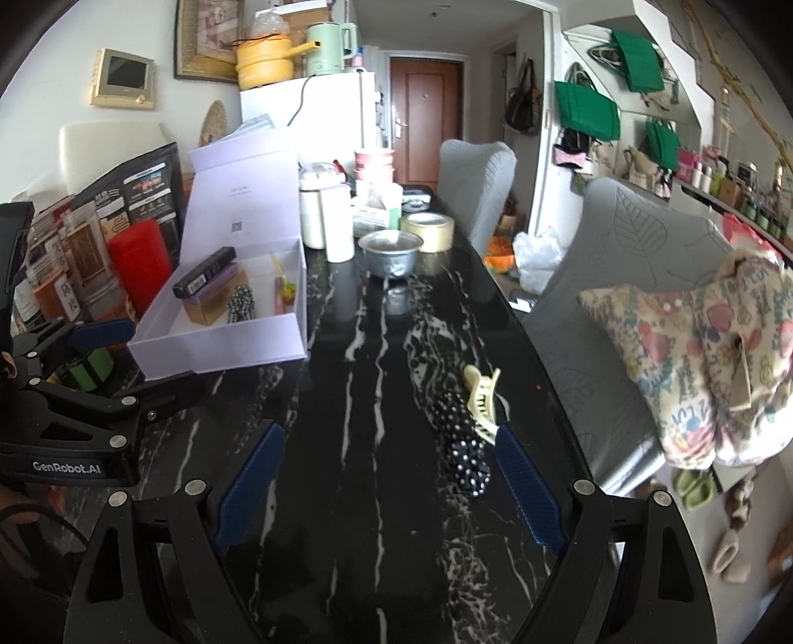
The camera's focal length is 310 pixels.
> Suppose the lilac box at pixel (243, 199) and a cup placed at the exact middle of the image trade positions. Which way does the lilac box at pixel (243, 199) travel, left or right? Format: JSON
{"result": "right"}
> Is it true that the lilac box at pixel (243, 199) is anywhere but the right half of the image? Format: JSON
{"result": "yes"}
